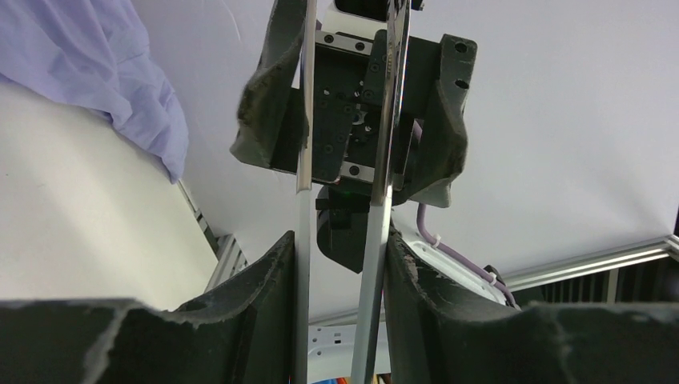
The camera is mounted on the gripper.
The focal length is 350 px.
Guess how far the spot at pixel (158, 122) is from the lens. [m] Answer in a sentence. The spot at pixel (158, 122) appears at a camera distance of 0.47 m.
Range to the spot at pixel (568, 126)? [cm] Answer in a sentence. Seen from the camera, the spot at pixel (568, 126) lies at a depth of 64 cm.
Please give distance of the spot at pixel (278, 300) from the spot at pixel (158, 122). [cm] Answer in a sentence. As the crow flies, the spot at pixel (278, 300) to the spot at pixel (158, 122) is 47 cm.
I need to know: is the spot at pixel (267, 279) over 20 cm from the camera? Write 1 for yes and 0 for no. 0
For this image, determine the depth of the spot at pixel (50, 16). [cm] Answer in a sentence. Measured from the camera, the spot at pixel (50, 16) is 32 cm away.
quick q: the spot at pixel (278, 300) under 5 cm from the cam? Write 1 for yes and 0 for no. 0
